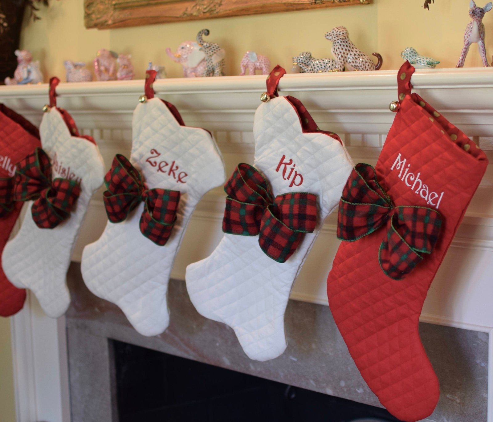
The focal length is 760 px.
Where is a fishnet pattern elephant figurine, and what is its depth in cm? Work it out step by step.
Location: (211, 55)
Opposite edges: (202, 29), (219, 76)
Apparent span = √((219 − 202)² + (76 − 29)²) = 50 px
Real span ≈ 9.3 cm
Distance from the camera = focal length × real span / apparent span = 760 × 9.3 / 50 = 141.4 cm
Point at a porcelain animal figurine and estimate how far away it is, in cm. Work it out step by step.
Location: (350, 52)
Opposite edges: (326, 33), (377, 70)
Apparent span = √((377 − 326)² + (70 − 33)²) = 63 px
Real span ≈ 10.6 cm
Distance from the camera = focal length × real span / apparent span = 760 × 10.6 / 63 = 127.9 cm
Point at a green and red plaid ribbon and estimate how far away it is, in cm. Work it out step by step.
Location: (397, 220)
Opposite edges: (345, 186), (422, 256)
Apparent span = √((422 − 345)² + (256 − 186)²) = 104 px
Real span ≈ 16.1 cm
Distance from the camera = focal length × real span / apparent span = 760 × 16.1 / 104 = 117.7 cm
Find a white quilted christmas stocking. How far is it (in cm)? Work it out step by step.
Location: (278, 222)
Opposite edges: (246, 354), (305, 109)
Apparent span = √((305 − 246)² + (354 − 109)²) = 252 px
Real span ≈ 43.1 cm
Distance from the camera = focal length × real span / apparent span = 760 × 43.1 / 252 = 130.0 cm
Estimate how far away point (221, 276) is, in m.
1.388
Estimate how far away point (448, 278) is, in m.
1.304
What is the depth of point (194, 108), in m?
1.420
